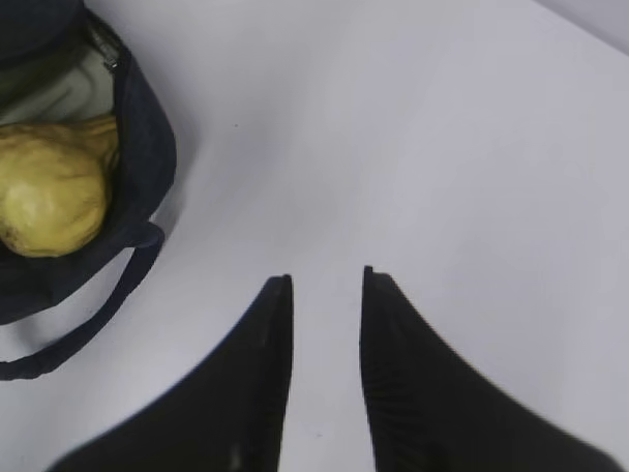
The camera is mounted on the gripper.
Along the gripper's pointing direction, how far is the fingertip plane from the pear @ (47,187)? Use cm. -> 13.0 cm.
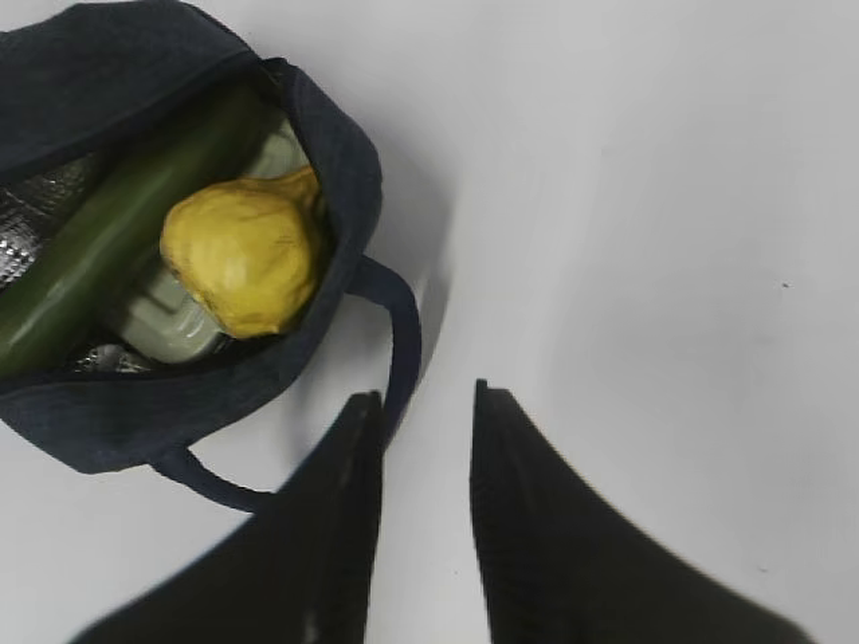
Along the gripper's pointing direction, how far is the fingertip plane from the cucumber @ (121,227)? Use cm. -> 18.8 cm.
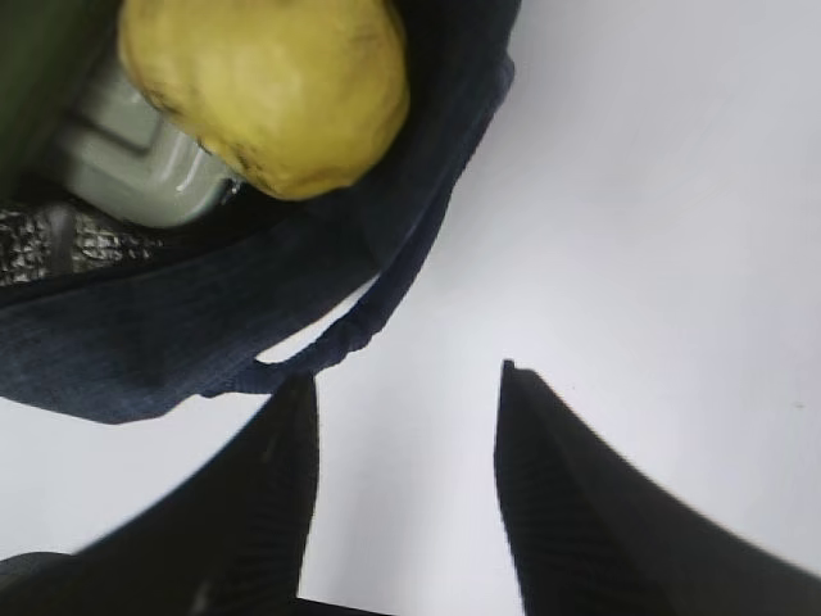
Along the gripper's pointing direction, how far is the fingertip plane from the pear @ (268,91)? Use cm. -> 5.3 cm.
